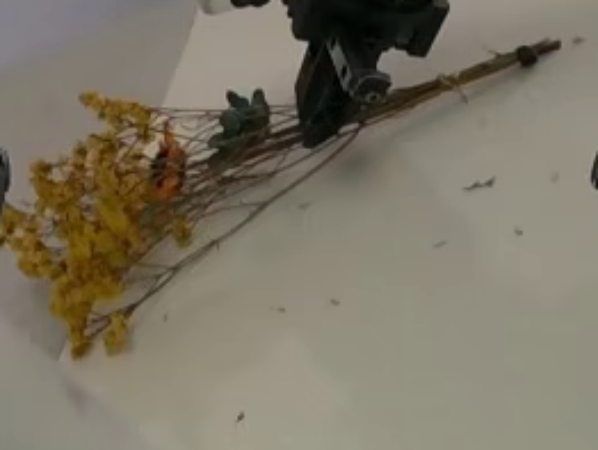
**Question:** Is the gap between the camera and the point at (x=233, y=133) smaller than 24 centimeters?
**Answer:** No

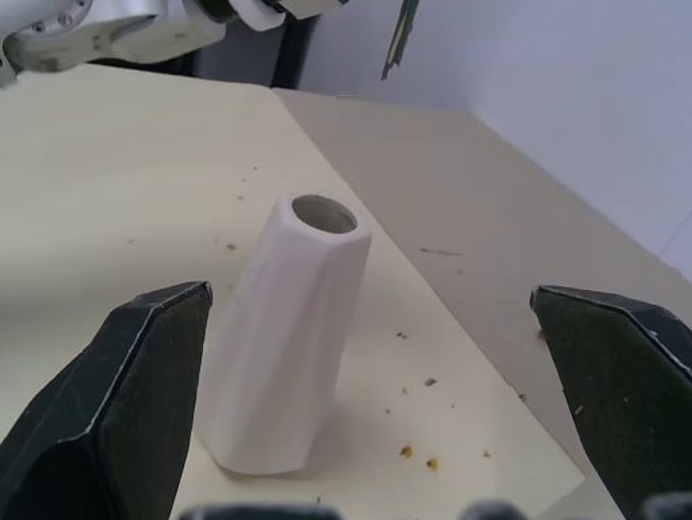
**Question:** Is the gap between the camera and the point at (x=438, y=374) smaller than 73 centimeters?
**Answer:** Yes

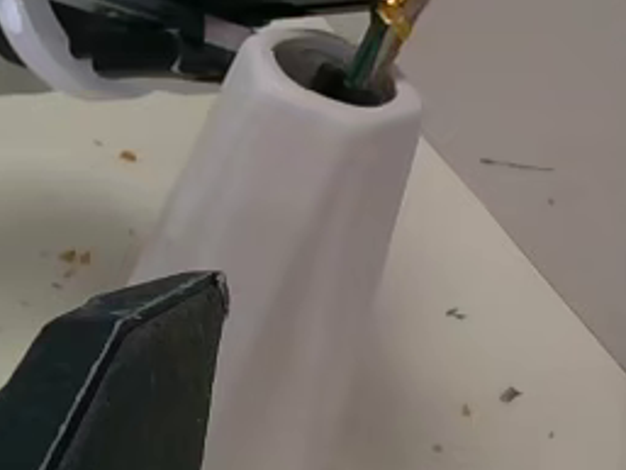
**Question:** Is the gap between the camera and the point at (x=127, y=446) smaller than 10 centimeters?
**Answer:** Yes

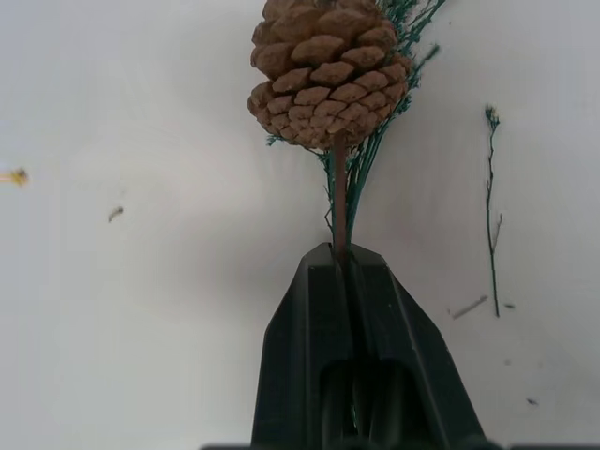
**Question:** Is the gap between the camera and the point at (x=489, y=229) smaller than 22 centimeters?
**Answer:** Yes

